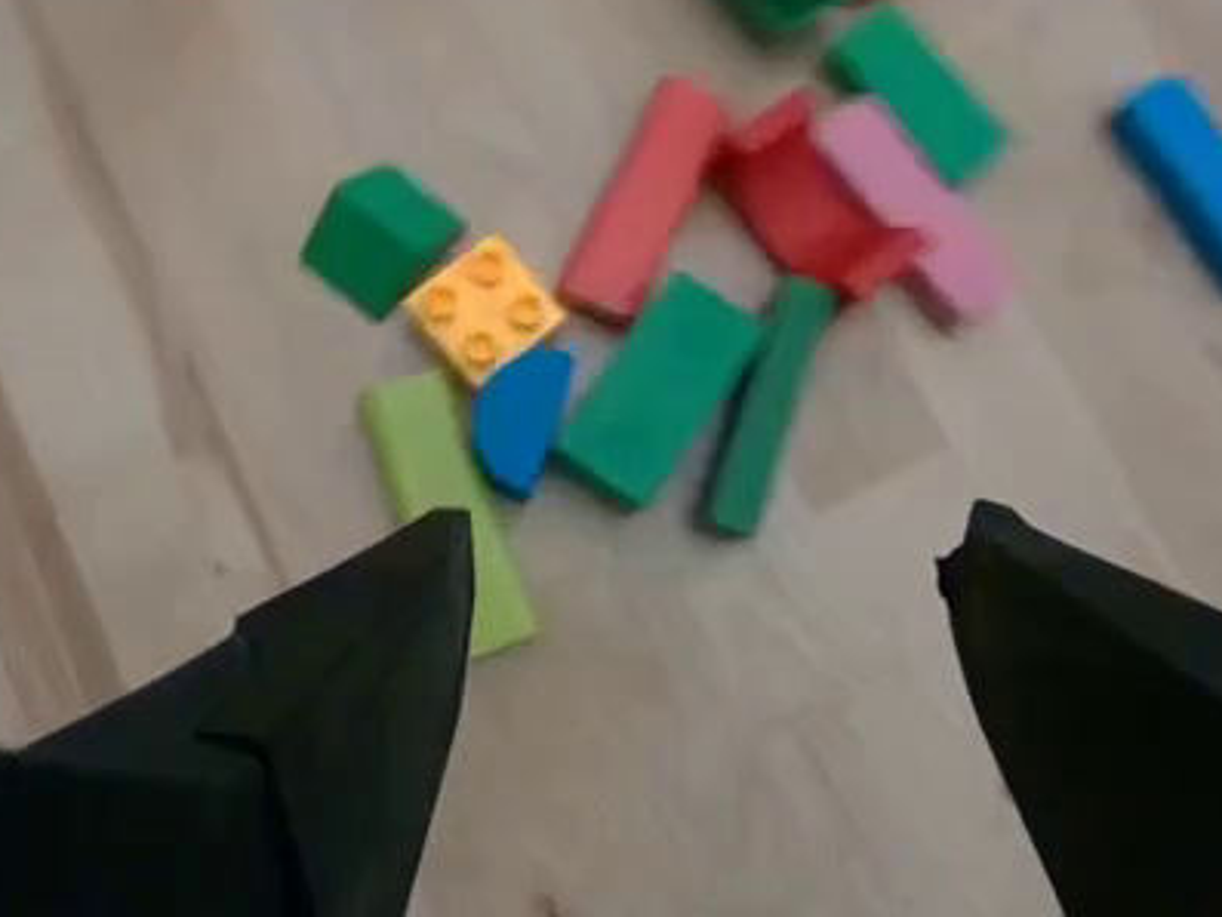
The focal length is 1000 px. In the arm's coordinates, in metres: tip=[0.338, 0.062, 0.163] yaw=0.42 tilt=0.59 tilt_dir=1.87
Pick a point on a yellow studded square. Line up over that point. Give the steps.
Yellow studded square: at (484, 300)
Going straight down, the gripper lands at: (615, 575)
Gap right in the image: about -0.038 m
Gap up in the image: about 0.072 m
Image right, in the arm's axes = (cos(yaw), sin(yaw)) = (cos(0.42), sin(0.42)) = (0.913, 0.408)
Image up, in the arm's axes = (-sin(yaw), cos(yaw)) = (-0.408, 0.913)
Move = gap right * image right + gap up * image up = -0.038 * (0.913, 0.408) + 0.072 * (-0.408, 0.913) = (-0.064, 0.050) m
New position = tip + move = (0.338, 0.062) + (-0.064, 0.050) = (0.274, 0.112) m
Distance to move = sqrt((-0.064)^2 + 0.050^2) = 0.081 m
Lined up to begin with (within 0.02 m)? 0.081 >= 0.02, so no
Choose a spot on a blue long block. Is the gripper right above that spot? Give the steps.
Blue long block: at (1208, 186)
Going straight down, the gripper lands at: (615, 575)
Gap right in the image: about 0.189 m
Gap up in the image: about 0.122 m
Image right, in the arm's axes = (cos(yaw), sin(yaw)) = (cos(0.42), sin(0.42)) = (0.913, 0.408)
Image up, in the arm's axes = (-sin(yaw), cos(yaw)) = (-0.408, 0.913)
Move = gap right * image right + gap up * image up = 0.189 * (0.913, 0.408) + 0.122 * (-0.408, 0.913) = (0.123, 0.188) m
New position = tip + move = (0.338, 0.062) + (0.123, 0.188) = (0.461, 0.250) m
Distance to move = sqrt(0.123^2 + 0.188^2) = 0.225 m
Lined up (within 0.02 m)? 0.225 >= 0.02, so no
